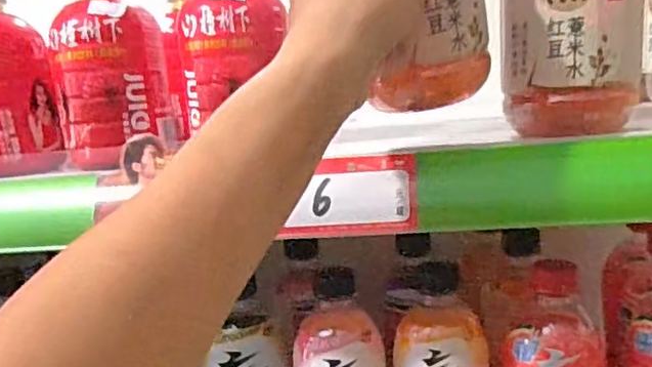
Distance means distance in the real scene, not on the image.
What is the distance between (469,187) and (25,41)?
11.92 inches

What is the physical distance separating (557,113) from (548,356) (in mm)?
156

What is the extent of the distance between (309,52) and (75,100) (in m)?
0.201

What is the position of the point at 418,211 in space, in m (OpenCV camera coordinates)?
(0.051, 0.016, 0.350)

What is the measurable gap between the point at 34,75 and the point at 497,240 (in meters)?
0.373

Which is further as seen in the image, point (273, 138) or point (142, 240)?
point (273, 138)

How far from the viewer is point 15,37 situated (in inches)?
16.42

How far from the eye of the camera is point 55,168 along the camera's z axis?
0.451m

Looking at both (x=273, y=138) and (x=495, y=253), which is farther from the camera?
(x=495, y=253)

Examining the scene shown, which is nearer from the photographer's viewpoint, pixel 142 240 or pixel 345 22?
pixel 142 240

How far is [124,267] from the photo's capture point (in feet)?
0.714

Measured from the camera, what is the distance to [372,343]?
43.9 centimetres

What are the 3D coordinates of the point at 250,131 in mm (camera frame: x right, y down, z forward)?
(-30, -20, 253)

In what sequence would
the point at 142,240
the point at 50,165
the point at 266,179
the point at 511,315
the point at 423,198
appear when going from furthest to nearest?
the point at 511,315 → the point at 50,165 → the point at 423,198 → the point at 266,179 → the point at 142,240

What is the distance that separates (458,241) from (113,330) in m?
0.372

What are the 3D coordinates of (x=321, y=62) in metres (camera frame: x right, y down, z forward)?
(-0.002, -0.050, 0.266)

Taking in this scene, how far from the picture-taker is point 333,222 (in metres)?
0.352

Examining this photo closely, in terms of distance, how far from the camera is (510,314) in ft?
1.679

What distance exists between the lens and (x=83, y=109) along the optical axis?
39.7 centimetres

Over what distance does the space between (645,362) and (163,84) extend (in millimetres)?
371

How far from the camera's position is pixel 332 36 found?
27.0 centimetres

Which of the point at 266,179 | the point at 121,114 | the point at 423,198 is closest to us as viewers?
the point at 266,179

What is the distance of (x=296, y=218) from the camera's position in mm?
358
